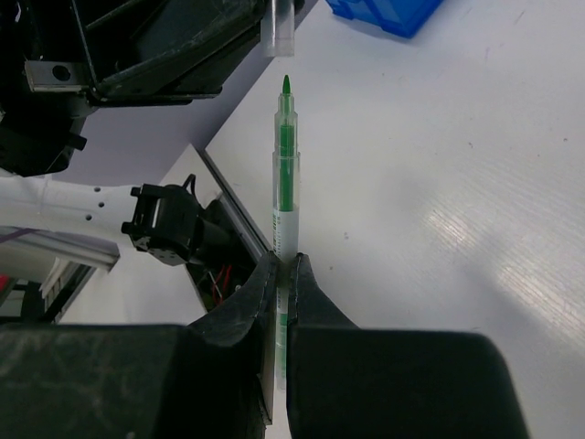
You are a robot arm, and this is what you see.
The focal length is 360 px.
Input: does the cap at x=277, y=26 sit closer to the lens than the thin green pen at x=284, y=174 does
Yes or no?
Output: yes
